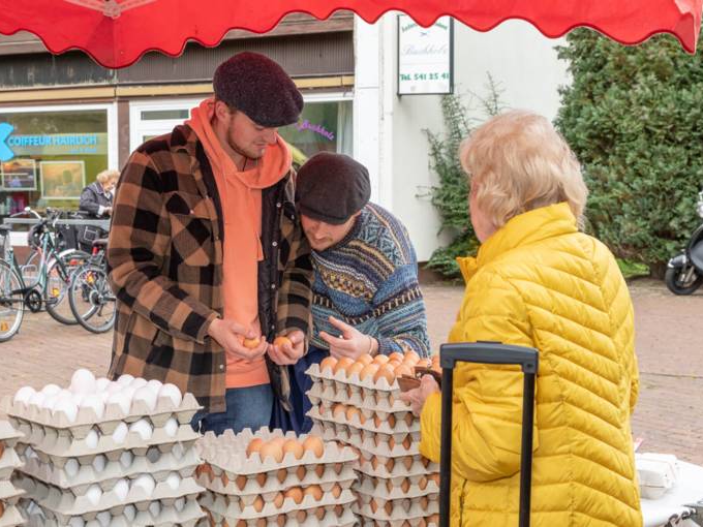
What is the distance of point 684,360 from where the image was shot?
10117 millimetres

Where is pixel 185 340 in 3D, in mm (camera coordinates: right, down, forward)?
(-550, 255, 3510)

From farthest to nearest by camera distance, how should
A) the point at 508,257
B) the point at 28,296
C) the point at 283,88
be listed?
the point at 28,296 → the point at 283,88 → the point at 508,257

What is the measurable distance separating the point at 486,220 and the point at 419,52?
13237 millimetres

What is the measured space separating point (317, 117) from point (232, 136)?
12553mm

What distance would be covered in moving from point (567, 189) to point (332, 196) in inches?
46.1

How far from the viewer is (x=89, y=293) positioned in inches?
465

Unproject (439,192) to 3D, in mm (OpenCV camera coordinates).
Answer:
(1372, -1099, 16397)

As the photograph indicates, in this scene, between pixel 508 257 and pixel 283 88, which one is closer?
pixel 508 257

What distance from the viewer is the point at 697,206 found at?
47.3ft

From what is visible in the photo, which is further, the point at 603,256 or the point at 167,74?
the point at 167,74

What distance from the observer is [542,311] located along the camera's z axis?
244 cm

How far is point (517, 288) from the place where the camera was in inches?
95.3

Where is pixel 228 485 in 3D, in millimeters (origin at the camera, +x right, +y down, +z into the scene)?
(-343, 620, 2960)

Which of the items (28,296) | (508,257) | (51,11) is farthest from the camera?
(28,296)

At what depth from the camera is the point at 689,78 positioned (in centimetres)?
1477

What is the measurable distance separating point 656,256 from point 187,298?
1293 centimetres

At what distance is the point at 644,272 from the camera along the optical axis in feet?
53.7

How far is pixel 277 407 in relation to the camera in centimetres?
382

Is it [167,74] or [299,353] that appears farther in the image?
[167,74]

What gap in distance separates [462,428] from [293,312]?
4.36ft

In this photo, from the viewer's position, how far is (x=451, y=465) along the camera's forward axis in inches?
98.0

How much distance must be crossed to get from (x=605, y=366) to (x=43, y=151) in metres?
16.4
